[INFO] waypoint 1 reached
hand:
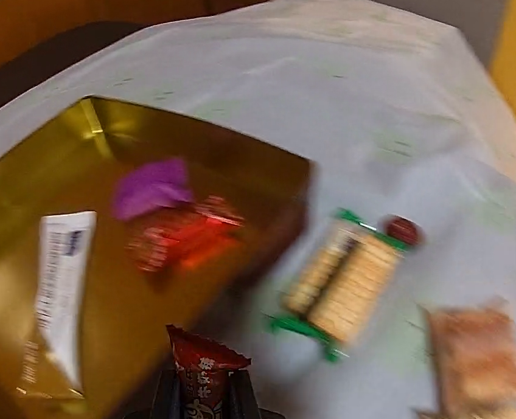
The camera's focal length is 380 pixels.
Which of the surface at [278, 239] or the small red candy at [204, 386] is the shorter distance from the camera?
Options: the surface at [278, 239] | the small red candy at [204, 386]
the small red candy at [204, 386]
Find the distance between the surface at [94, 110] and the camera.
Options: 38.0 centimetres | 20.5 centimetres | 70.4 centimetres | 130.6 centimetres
38.0 centimetres
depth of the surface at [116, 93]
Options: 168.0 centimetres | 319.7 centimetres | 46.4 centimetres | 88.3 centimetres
46.4 centimetres
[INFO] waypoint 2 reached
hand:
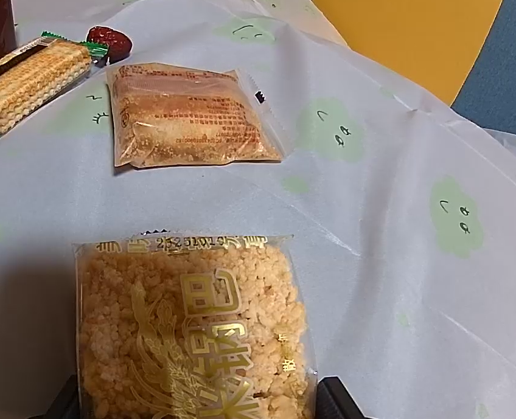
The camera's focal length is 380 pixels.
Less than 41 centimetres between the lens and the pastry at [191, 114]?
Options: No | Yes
Yes
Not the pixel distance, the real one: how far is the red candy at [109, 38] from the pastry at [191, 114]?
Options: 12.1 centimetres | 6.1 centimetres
12.1 centimetres
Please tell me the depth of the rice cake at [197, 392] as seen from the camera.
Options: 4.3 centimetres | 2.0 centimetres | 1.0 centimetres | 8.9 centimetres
8.9 centimetres
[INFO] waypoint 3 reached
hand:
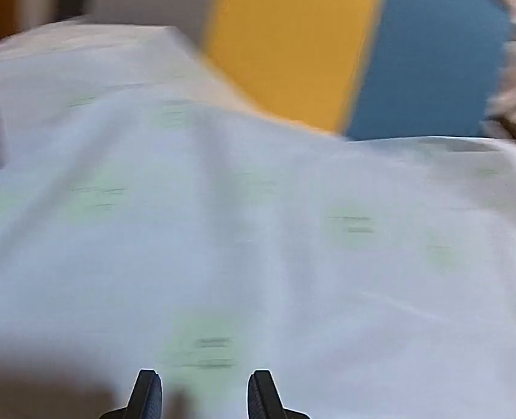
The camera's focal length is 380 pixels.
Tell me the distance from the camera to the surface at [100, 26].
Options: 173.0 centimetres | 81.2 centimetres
81.2 centimetres
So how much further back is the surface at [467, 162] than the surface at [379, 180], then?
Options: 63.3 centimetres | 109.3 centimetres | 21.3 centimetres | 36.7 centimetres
36.7 centimetres
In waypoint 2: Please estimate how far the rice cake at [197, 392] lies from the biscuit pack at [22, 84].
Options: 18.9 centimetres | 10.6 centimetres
18.9 centimetres
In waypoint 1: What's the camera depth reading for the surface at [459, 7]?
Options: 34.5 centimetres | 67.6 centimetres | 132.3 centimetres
67.6 centimetres
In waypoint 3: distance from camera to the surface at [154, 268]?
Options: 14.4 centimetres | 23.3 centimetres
23.3 centimetres
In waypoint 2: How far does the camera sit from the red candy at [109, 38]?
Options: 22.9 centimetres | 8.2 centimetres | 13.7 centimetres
22.9 centimetres
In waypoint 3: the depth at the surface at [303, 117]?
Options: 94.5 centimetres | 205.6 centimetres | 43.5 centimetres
94.5 centimetres
